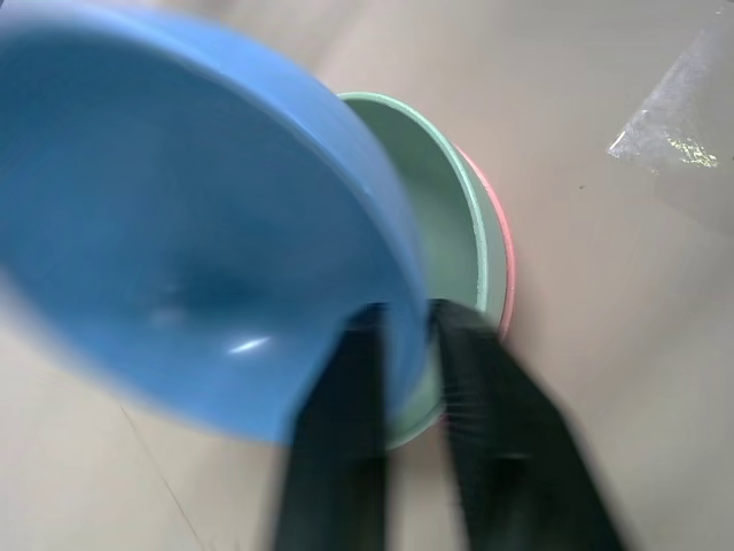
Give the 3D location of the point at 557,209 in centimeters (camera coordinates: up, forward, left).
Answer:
(3.1, 20.3, -8.6)

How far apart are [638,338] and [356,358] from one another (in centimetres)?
15.9

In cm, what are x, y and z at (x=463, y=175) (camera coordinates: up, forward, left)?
(3.4, 14.9, -3.2)

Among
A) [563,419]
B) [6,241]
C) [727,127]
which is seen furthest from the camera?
[727,127]

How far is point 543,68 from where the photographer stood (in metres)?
0.210

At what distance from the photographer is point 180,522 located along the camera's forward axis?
308 millimetres

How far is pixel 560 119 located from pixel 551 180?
0.093ft

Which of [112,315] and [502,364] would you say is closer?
[502,364]

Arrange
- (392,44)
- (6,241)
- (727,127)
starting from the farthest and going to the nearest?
(392,44) → (727,127) → (6,241)

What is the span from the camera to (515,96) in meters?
0.215

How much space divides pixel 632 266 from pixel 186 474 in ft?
0.978

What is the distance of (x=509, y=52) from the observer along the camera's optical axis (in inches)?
8.55

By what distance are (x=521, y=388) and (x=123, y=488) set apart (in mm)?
367

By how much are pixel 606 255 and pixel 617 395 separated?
5.9cm

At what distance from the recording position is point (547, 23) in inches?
8.27

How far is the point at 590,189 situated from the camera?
198 millimetres

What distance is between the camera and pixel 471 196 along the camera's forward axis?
5.69 inches

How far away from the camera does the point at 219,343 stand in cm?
16.6

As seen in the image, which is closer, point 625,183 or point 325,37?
point 625,183

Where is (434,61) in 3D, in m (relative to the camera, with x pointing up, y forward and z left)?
(0.113, 0.235, -0.035)

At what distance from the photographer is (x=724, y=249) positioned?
175 mm

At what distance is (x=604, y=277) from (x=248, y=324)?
5.88 inches
